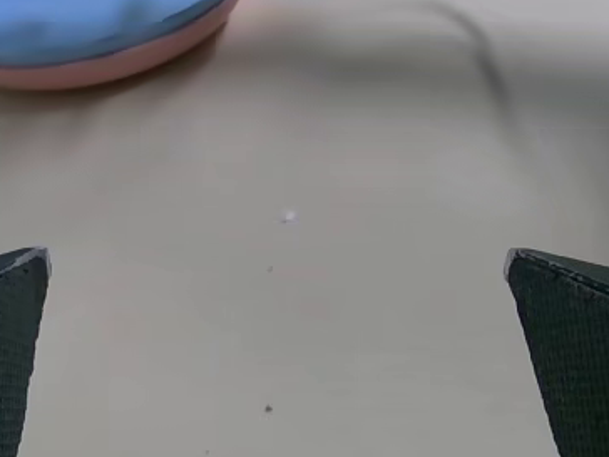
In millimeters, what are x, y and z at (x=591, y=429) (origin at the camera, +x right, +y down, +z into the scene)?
(35, 24, 86)

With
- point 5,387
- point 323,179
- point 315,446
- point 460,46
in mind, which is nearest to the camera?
point 5,387

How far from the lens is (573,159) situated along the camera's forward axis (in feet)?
0.878

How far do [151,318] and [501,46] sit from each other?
21.8 cm

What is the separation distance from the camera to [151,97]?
0.314 m

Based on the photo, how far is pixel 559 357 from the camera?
3.67 inches

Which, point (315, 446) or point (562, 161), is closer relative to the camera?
point (315, 446)

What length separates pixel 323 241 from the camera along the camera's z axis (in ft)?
0.796

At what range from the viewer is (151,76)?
328mm

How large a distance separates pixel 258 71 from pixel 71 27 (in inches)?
4.65

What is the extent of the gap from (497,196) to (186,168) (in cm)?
12.3

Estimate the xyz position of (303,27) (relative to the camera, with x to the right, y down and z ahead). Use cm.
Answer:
(-0.1, -10.7, 35.2)

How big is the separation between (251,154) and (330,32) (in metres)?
0.105

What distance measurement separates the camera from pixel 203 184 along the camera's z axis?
269 mm

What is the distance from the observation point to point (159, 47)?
1.027ft

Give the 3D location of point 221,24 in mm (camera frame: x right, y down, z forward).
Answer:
(-45, -110, 348)

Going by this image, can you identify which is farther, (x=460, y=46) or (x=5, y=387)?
(x=460, y=46)

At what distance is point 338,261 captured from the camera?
0.772ft

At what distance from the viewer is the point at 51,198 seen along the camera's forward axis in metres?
0.268

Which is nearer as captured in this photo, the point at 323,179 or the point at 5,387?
the point at 5,387

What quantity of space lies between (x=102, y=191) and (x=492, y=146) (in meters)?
0.160

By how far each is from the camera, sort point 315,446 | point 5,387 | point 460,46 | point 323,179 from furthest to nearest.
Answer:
point 460,46 > point 323,179 > point 315,446 > point 5,387

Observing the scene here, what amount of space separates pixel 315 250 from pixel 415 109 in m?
0.094
